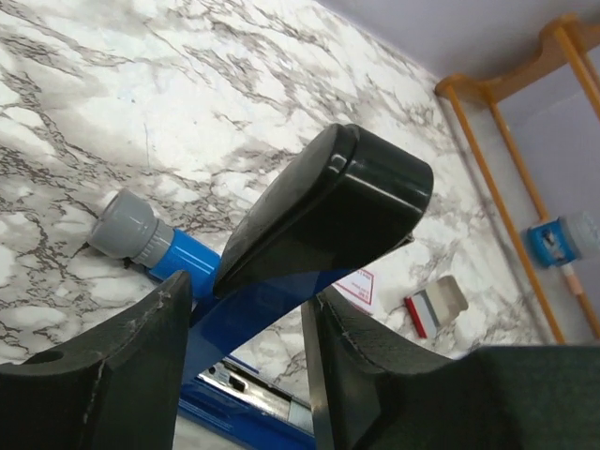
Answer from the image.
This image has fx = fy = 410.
- forward distance from the gripper tips along the approach axis to the staple box at (353, 287): 3 inches
- hand lateral shift for the small blue-capped cylinder at (149, 244): 2 inches left
- the black-capped cover at (327, 202) from gripper fingertips: 3 inches
- lateral correction for the staple box at (353, 287): 3 inches right
